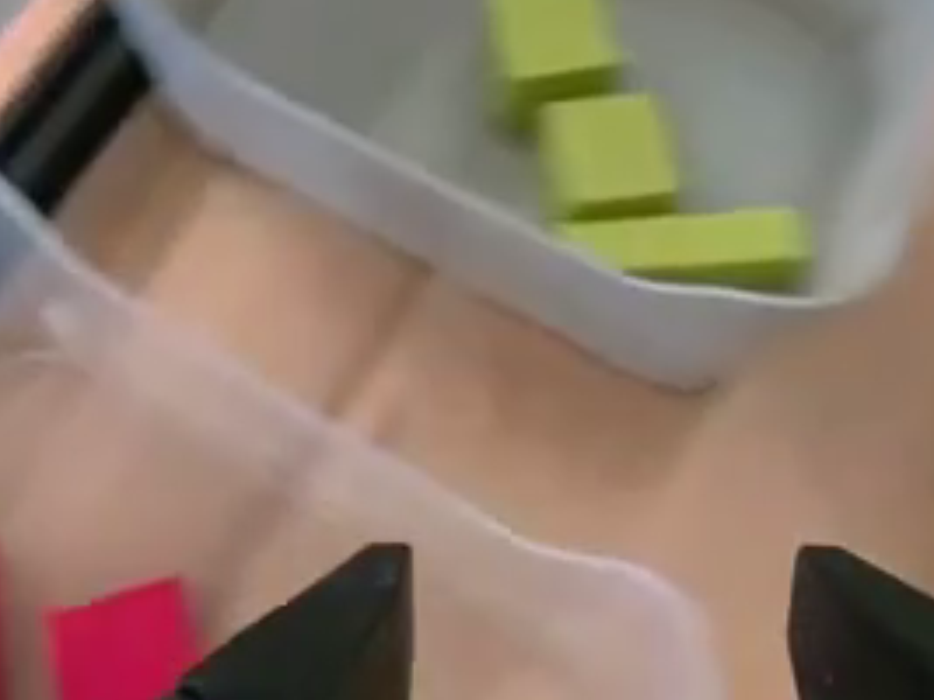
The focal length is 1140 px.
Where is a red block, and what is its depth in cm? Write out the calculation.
Location: (127, 638)
Edges: (56, 682), (197, 639)
Size in pixels = √((197 − 56)² + (682 − 639)²) = 147 px
Physical size ≈ 3.1 cm
Distance from the camera = focal length × physical size ÷ size in pixels = 1140 × 3.1 ÷ 147 = 24.0 cm
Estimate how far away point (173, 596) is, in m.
0.256
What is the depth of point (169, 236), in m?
0.306
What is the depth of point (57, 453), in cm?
28.4
